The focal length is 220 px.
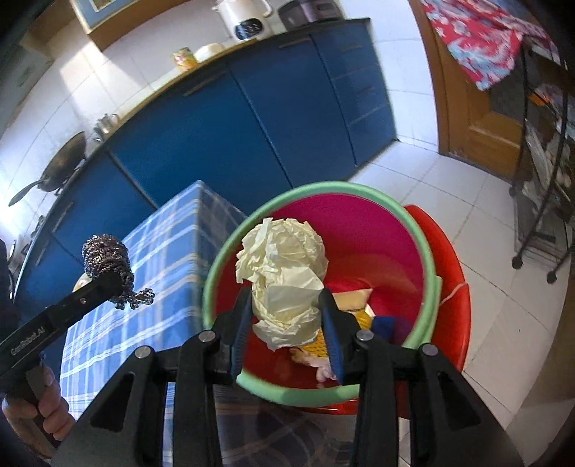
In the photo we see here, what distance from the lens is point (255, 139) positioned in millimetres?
732

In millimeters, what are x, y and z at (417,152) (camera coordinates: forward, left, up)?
(1014, -738, 479)

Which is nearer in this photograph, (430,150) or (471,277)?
(471,277)

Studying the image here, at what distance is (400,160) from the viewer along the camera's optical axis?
1.03m

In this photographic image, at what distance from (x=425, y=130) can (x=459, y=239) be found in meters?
0.67

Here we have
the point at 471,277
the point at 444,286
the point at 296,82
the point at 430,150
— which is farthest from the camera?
the point at 430,150

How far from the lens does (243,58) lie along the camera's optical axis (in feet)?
1.79

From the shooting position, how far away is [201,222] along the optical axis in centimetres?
34.3

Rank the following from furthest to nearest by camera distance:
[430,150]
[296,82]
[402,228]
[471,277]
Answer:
[430,150]
[296,82]
[471,277]
[402,228]

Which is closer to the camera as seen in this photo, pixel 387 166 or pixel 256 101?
pixel 256 101

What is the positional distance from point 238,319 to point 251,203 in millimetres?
791

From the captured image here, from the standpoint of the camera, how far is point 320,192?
0.28 meters

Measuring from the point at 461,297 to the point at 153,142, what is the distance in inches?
30.87

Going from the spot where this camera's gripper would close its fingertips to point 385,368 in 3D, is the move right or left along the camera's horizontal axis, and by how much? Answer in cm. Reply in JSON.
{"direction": "right", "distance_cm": 3.1}

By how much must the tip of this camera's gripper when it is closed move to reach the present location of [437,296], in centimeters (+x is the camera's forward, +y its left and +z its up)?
(2.7, -13.2, -1.5)

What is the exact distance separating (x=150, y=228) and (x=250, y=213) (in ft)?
1.61

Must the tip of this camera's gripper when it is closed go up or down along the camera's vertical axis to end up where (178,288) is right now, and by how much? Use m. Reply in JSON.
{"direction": "down", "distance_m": 0.025}

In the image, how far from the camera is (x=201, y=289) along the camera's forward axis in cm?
24.0

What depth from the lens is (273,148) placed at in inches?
30.97

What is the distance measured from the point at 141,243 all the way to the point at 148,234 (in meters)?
0.02

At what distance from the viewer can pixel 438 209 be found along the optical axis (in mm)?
757

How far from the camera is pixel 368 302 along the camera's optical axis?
377 millimetres

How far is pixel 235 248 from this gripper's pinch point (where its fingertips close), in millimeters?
161

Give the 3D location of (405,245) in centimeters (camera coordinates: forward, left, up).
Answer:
(22.4, -13.5, -0.8)

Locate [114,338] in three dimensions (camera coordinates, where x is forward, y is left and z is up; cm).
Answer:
(23.4, 26.2, -15.3)

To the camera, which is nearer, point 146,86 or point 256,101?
point 256,101

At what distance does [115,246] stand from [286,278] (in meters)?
0.15
